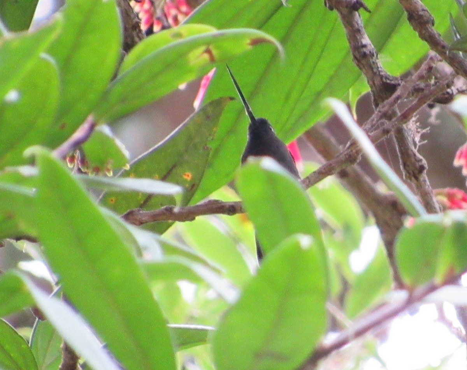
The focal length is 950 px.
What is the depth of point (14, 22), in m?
0.512
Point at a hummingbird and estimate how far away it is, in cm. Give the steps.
Location: (264, 144)
Edges: (226, 64), (261, 259)
Size in pixels = √((261 − 226)² + (259 − 64)²) = 198 px
True size ≈ 10.3 cm
Depth = focal length × true size ÷ size in pixels = 950 × 10.3 ÷ 198 = 49.4 cm
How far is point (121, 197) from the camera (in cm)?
52.3
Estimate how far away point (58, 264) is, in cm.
33.8
